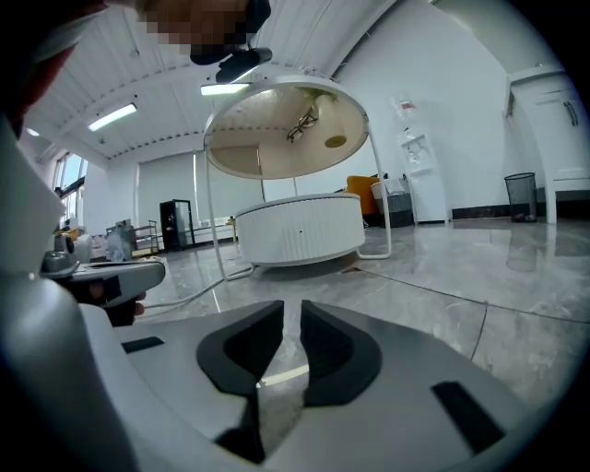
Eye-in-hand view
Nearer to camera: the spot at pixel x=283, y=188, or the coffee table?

The coffee table

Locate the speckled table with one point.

I'd need a view that shows the speckled table, and this one doesn't.

